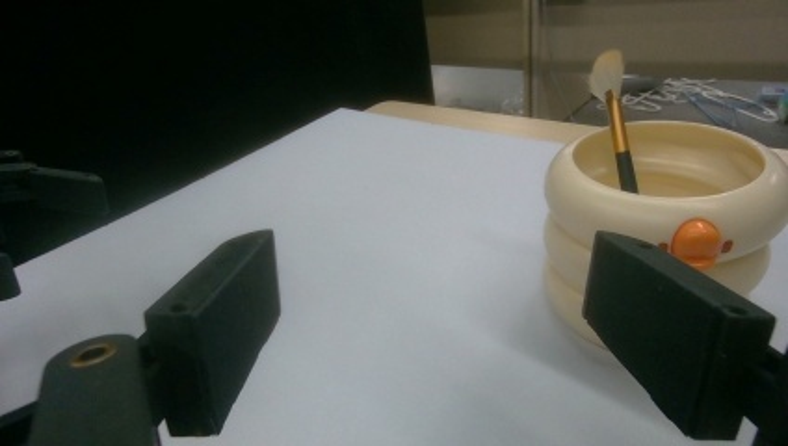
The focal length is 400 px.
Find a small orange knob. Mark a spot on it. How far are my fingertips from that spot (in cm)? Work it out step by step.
Where the fingertips would meet: at (425, 254), depth ≈ 11.2 cm
Small orange knob: at (697, 242), depth ≈ 16.1 cm
Ahead = object depth - fingertip depth = 16.1 - 11.2 = 4.9 cm
Right of the fingertips ≈ 11.4 cm
Down from the fingertips ≈ -0.1 cm
Straight-line distance = sqrt(ahead^2 + right^2 + down^2) = sqrt(4.9^2 + 11.4^2 + (-0.1)^2) = 12.4 cm
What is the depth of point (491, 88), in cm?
176.3
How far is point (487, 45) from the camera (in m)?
1.651
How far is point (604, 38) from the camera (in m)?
1.347
